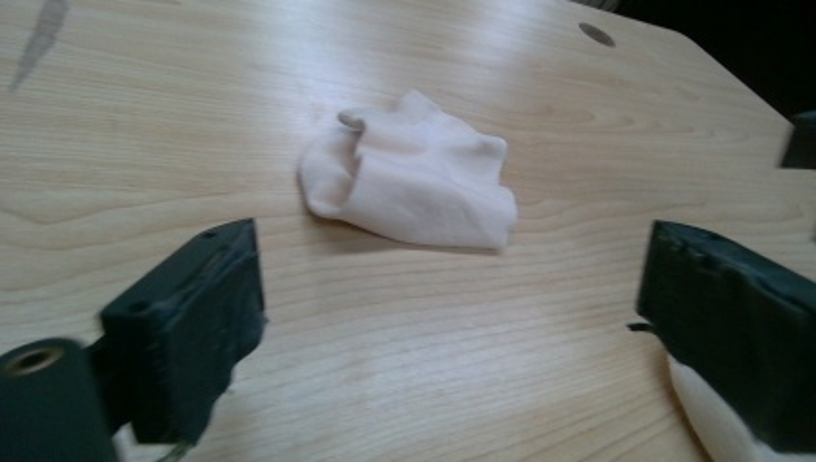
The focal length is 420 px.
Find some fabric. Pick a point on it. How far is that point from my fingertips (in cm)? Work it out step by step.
Where the fingertips would meet: pixel (443, 258), depth ~ 11.4 cm
Fabric: pixel (401, 172), depth ~ 16.8 cm
Forward = object depth - fingertip depth = 16.8 - 11.4 = 5.4 cm
Right of the fingertips ~ -1.2 cm
Down from the fingertips ~ -3.1 cm
Distance = sqrt(forward**2 + right**2 + down**2) = sqrt(5.4**2 + (-1.2)**2 + (-3.1)**2) = 6.3 cm
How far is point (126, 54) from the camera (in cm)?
19.6
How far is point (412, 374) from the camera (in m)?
0.147
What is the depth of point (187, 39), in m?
0.219
